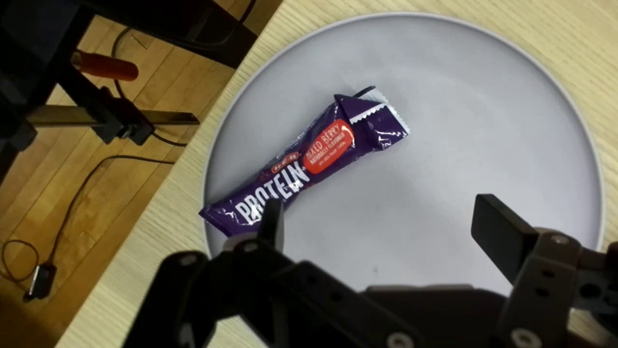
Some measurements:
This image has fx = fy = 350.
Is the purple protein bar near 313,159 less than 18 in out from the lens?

Yes.

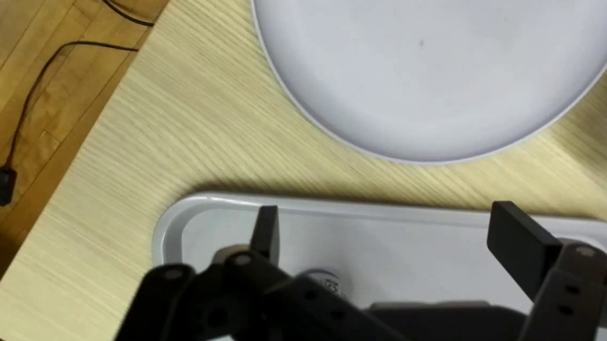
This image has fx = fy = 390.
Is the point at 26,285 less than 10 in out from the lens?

No.

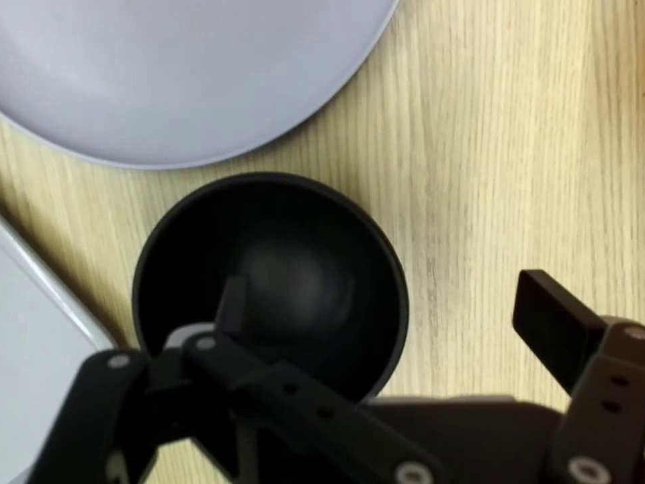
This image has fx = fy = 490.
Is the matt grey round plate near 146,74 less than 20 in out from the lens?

Yes.

